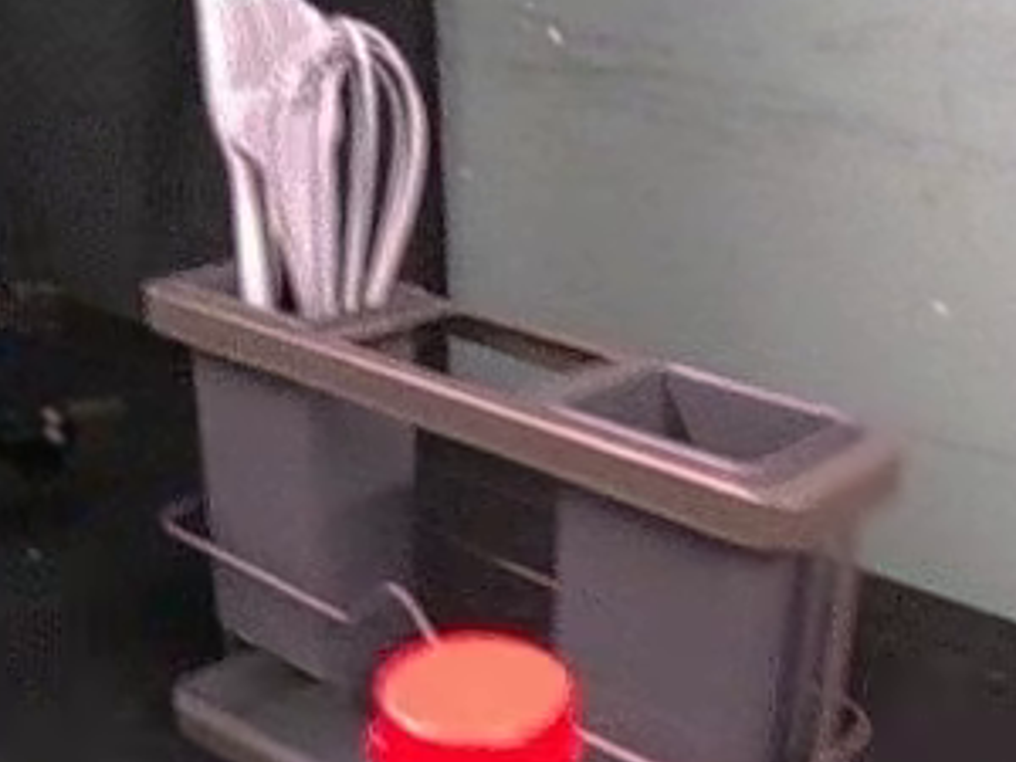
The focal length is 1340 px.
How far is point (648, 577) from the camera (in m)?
0.326
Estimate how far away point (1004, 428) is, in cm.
87.0
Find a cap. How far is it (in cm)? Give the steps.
Pixel: (479, 712)
Edge pixels: (367, 748), (577, 748)
Apparent size = 577 - 367 = 210 px
Actual size ≈ 3.0 cm
Depth = focal length × actual size / apparent size = 1340 × 3.0 / 210 = 19.1 cm
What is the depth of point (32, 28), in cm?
88.5
